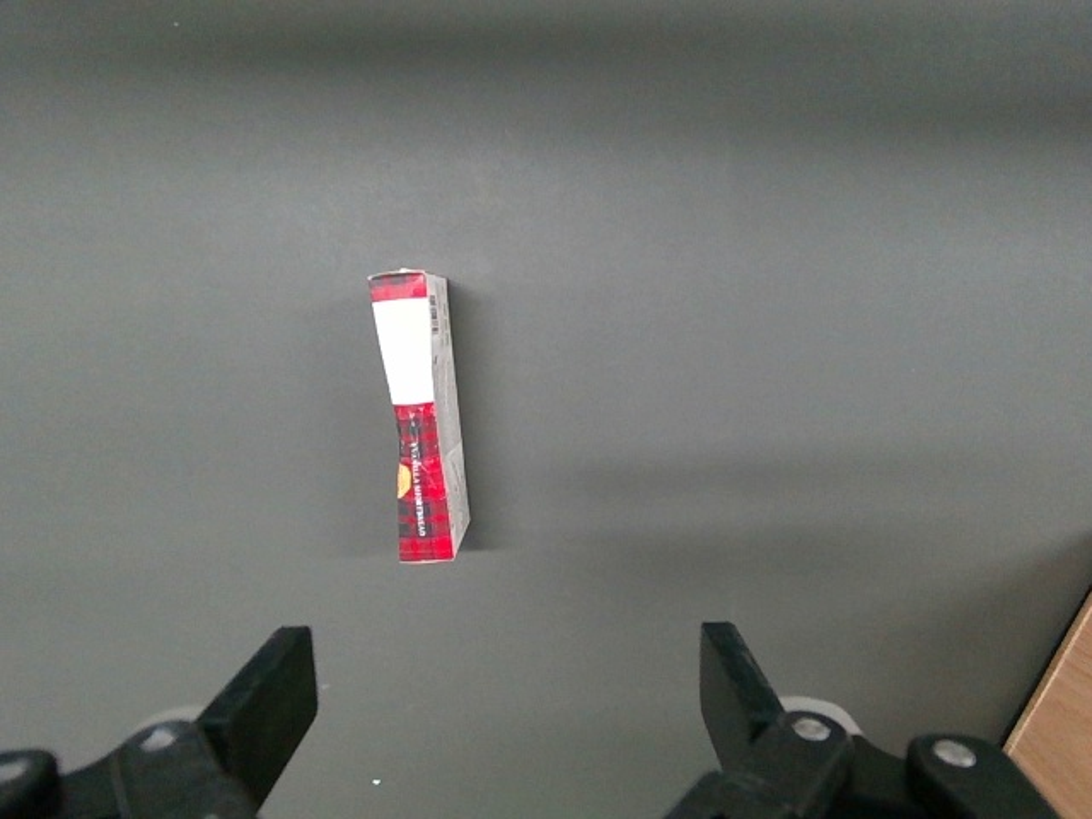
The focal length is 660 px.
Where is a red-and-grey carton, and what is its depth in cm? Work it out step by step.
Location: (420, 415)
Edges: (406, 271), (439, 562)
Apparent span = sqrt((439 - 406)^2 + (562 - 271)^2) = 293 px
True span ≈ 21.5 cm
Depth = focal length * true span / apparent span = 660 * 21.5 / 293 = 48.4 cm
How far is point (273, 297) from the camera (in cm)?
51.7
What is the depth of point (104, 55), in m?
0.48
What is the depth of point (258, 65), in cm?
48.4
